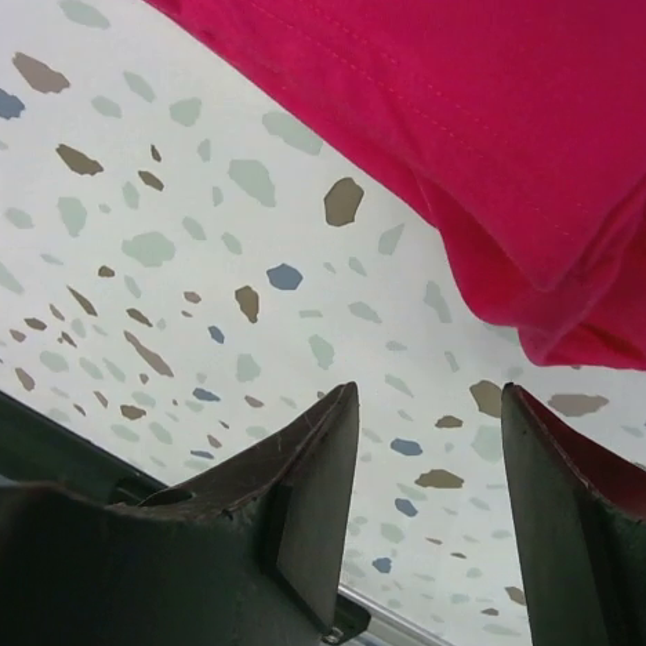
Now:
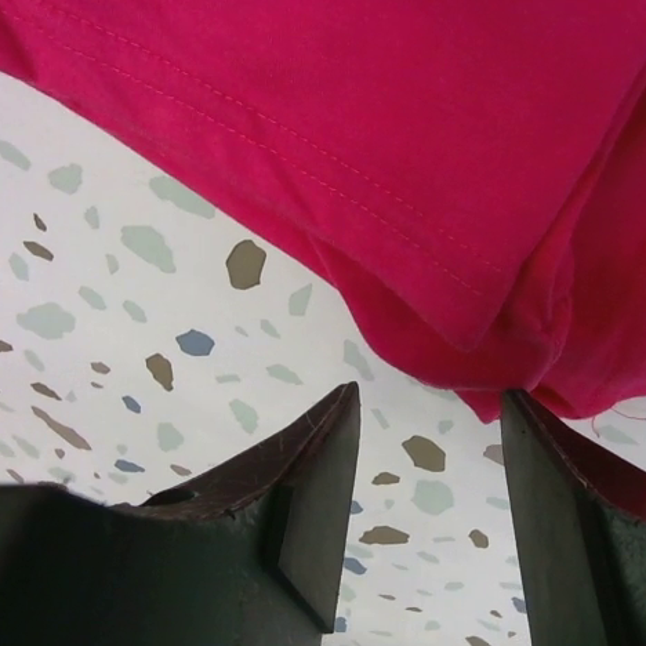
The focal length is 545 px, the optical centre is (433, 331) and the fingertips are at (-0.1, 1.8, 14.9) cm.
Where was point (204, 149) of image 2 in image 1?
[324, 84]
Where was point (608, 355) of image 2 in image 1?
out of view
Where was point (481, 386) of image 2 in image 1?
[549, 333]
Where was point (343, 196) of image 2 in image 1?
[452, 136]
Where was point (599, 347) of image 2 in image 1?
out of view
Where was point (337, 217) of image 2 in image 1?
[443, 157]
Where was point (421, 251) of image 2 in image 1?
[518, 192]
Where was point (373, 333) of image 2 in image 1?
[464, 268]
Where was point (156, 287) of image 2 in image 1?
[255, 221]
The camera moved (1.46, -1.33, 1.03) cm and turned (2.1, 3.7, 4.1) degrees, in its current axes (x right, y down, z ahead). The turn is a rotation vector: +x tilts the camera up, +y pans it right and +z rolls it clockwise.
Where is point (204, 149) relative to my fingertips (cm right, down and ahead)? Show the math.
In image 1: (324, 84)
Lens distortion: small
With the camera's turn undone = (324, 84) rotated by (-2.1, -3.7, -4.1) degrees = (272, 114)
Parallax in x = 272 - 204 = 68 px
Pixels from centre = 272 - 433 = -161 px
Depth = (focal length * move right - pixels from centre * move ahead) / parallax = (545 * 1.46 - (-161) * 1.03) / 68 = (795.7 - (-165.83)) / 68 = 961.53 / 68 = 14.1 cm
Right of the camera = (x - centre x) * depth / focal length = (204 - 433) * 14.1 / 545 = -5.9 cm
Down from the camera = (y - centre y) * depth / focal length = (149 - 331) * 14.1 / 545 = -4.7 cm
From the fingertips = (right, down, depth) - fingertips = (-5.9, -4.7, 14.1) - (-0.1, 1.8, 14.9) = (-5.8, -6.5, -0.8) cm
Between the fingers? no
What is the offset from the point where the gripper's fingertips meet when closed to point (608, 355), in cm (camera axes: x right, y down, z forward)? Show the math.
In image 1: out of view, so can't triangulate
Depth by eye: about 15.2 cm
Right of the camera = (x - centre x) * depth / focal length = (608 - 433) * 15.2 / 545 = 4.9 cm
Down from the camera = (y - centre y) * depth / focal length = (355 - 331) * 15.2 / 545 = 0.7 cm
From the fingertips = (right, down, depth) - fingertips = (4.9, 0.7, 15.2) - (-0.1, 1.8, 14.9) = (5.0, -1.1, 0.3) cm
Between the fingers? no
